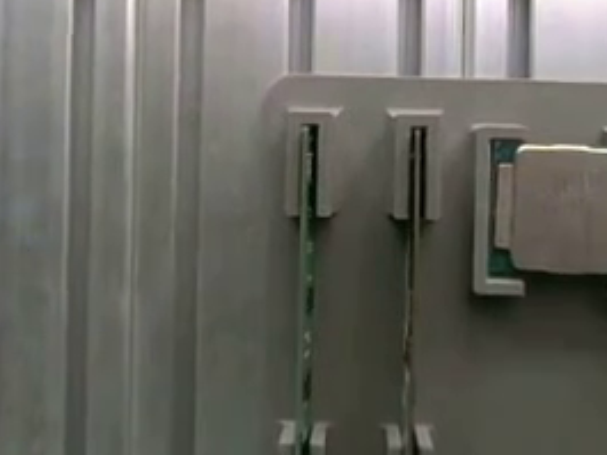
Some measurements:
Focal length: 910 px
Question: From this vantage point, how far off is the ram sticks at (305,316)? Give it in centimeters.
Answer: approximately 31 cm

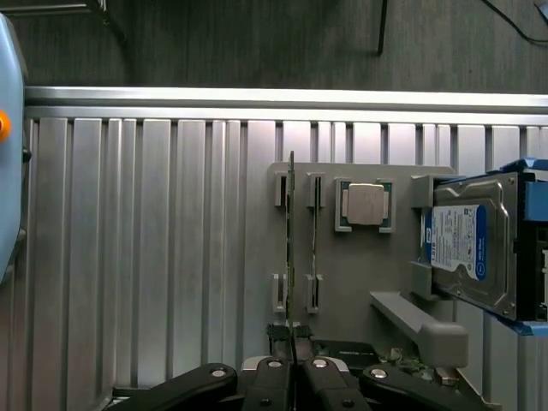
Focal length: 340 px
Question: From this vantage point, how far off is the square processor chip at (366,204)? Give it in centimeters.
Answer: approximately 36 cm

